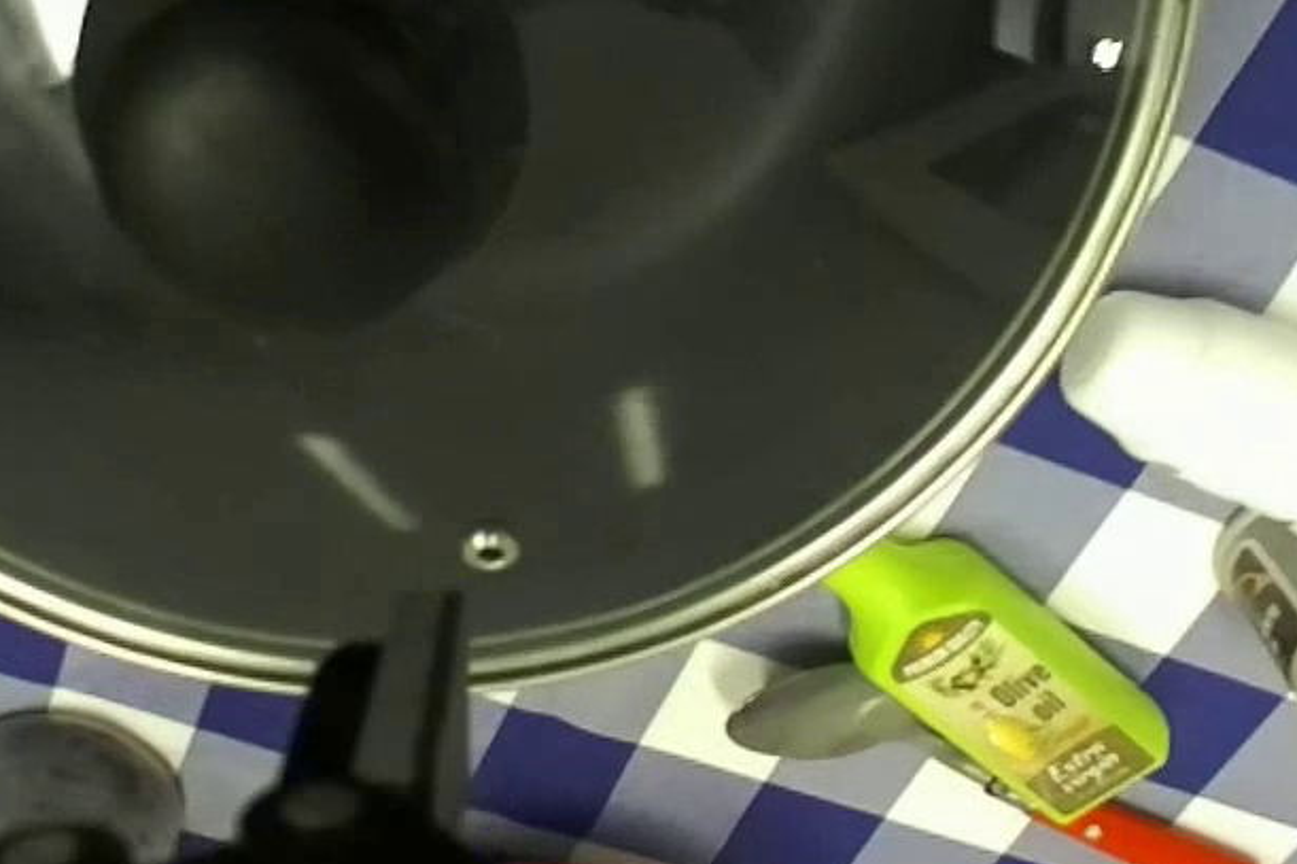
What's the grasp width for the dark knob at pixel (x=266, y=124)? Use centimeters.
4.1 cm
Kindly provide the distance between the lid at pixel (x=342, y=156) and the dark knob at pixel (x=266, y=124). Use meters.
0.010 m
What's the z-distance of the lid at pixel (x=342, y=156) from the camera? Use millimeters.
184 mm
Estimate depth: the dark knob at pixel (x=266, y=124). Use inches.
7.2 in
